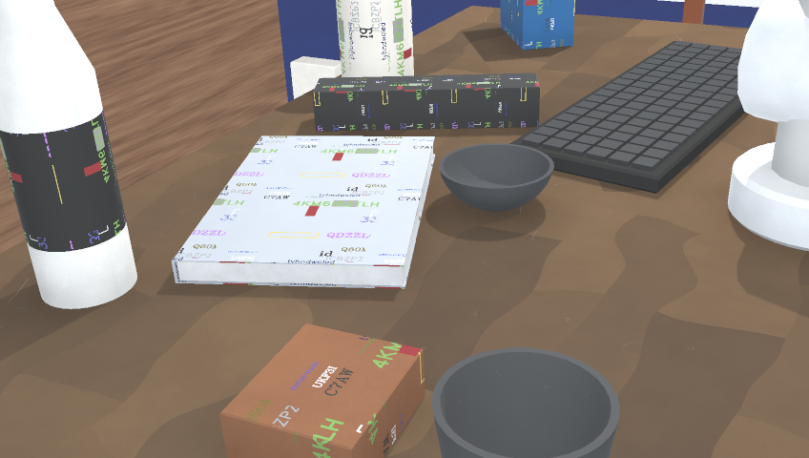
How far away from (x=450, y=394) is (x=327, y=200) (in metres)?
0.31

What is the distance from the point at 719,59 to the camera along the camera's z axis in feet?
2.92

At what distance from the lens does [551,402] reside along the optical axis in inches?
13.71

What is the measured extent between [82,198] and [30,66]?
0.08 m

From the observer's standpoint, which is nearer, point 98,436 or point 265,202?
point 98,436

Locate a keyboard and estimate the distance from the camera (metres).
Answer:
[646,118], 0.749 metres

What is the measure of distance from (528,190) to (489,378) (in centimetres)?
28.5

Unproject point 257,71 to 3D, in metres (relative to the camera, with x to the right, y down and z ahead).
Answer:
(-0.230, -0.246, 1.373)

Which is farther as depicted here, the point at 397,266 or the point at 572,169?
the point at 572,169

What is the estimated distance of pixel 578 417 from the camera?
1.117 ft

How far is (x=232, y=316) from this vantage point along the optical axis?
52.8cm

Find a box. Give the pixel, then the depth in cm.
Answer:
(426, 102), 78.3 cm

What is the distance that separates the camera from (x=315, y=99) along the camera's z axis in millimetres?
788

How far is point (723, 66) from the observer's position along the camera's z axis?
34.21 inches

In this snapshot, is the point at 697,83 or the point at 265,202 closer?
the point at 265,202

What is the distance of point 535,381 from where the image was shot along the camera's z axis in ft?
1.14

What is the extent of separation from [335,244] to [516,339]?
0.460ft

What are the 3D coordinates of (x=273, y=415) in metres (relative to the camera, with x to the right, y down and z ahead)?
(-0.059, 0.084, 0.397)

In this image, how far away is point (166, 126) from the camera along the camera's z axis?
1220mm
